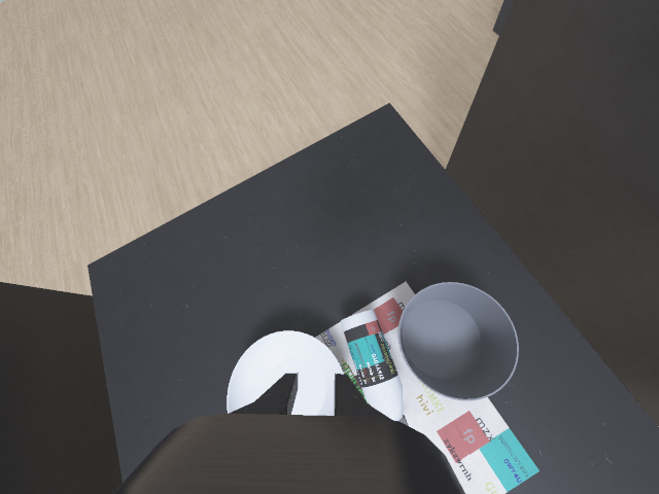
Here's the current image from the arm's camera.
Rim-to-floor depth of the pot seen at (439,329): 79 mm
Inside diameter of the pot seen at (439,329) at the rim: 123 mm
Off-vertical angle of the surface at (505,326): 3 deg
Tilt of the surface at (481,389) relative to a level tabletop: 86 deg
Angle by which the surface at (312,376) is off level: 0 deg
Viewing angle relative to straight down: 21 deg
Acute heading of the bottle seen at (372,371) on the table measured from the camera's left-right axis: 72 deg
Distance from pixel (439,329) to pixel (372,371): 117 mm
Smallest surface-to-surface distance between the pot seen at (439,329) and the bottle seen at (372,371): 15 mm
